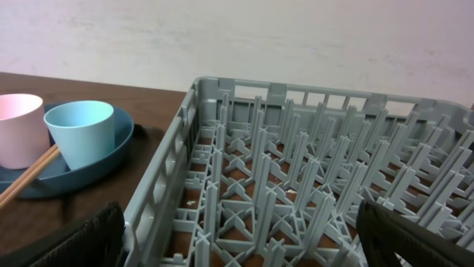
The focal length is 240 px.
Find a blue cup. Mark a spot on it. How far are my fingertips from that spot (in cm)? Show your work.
Where the fingertips would meet: pixel (234, 220), depth ≈ 9.5 cm
Blue cup: pixel (89, 125), depth ≈ 27.7 cm
Ahead = object depth - fingertip depth = 27.7 - 9.5 = 18.2 cm
Right of the fingertips ≈ -16.8 cm
Down from the fingertips ≈ -4.3 cm
Total distance = sqrt(ahead^2 + right^2 + down^2) = sqrt(18.2^2 + (-16.8)^2 + (-4.3)^2) = 25.1 cm
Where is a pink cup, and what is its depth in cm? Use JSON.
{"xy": [24, 129], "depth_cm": 29.0}
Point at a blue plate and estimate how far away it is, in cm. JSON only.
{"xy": [58, 181], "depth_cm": 26.5}
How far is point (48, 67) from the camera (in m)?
0.602
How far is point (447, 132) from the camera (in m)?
0.438
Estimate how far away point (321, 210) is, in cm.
22.8
